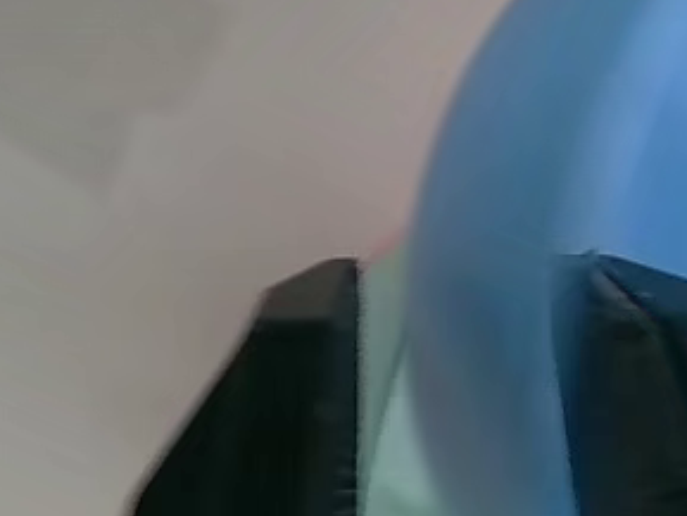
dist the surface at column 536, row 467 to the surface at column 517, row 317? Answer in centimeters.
1.3

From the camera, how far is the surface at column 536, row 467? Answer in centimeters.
8.4

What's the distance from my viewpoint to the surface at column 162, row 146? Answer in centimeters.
21.7

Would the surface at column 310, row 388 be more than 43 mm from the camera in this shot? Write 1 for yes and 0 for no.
1

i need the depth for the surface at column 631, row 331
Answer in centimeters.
7.6

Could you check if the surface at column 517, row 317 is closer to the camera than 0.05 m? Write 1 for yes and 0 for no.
0

